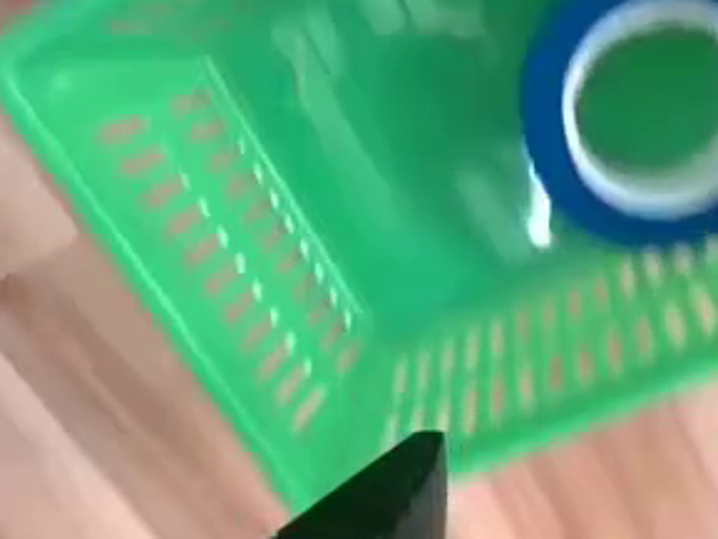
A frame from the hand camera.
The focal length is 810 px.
How far from the camera would you say the spot at (684, 334) is? Report lengths in meters. -> 0.158 meters
Can you tell me whether the spot at (706, 463) or the spot at (73, 440) is closer to the camera? -> the spot at (706, 463)
Distance of the spot at (108, 43) from the lens? Report lengths in meters. -> 0.163 meters
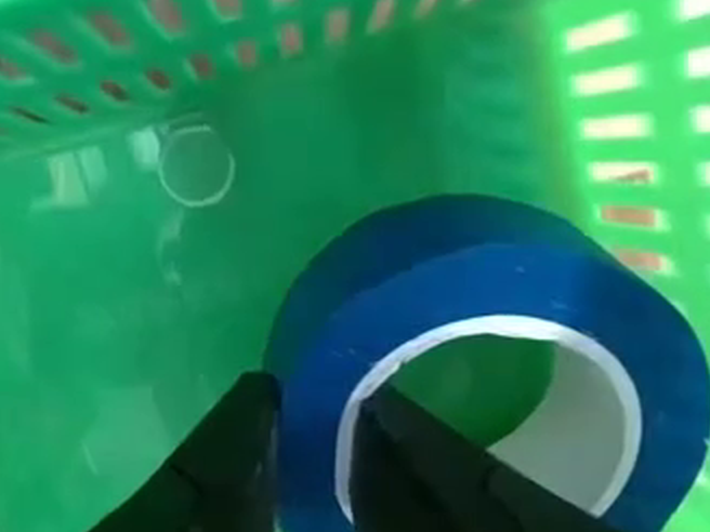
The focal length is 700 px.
How far from the camera would you say the spot at (35, 336) is? Report lengths in meters. -> 0.123 meters
Can you tell me whether the spot at (224, 52) or the spot at (33, 442) is closer to the camera? -> the spot at (224, 52)
Distance of the spot at (81, 323) from the lens? Report lengths in meters. -> 0.123 meters
